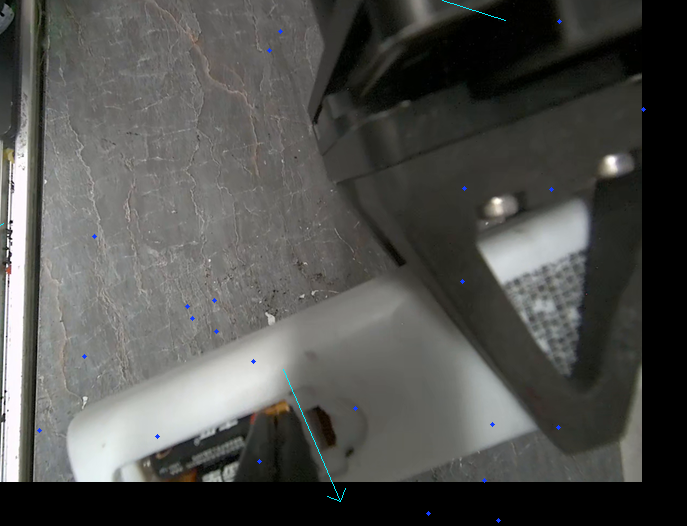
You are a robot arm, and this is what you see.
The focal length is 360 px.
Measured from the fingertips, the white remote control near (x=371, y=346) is 3.2 cm away.
